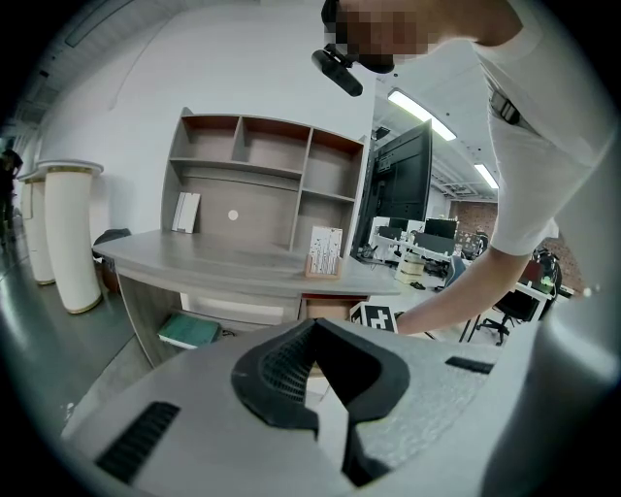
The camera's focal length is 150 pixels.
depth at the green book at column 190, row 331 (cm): 49.8
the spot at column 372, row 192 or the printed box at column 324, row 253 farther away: spot at column 372, row 192
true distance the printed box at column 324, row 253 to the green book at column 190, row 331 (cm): 70.0
